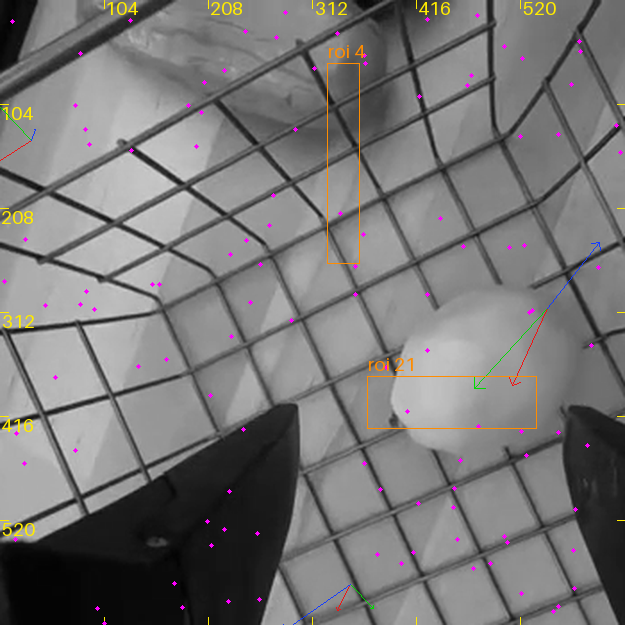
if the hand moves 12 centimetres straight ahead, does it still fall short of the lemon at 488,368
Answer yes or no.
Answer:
no
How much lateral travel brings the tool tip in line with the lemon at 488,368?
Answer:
right: 2.2 centimetres
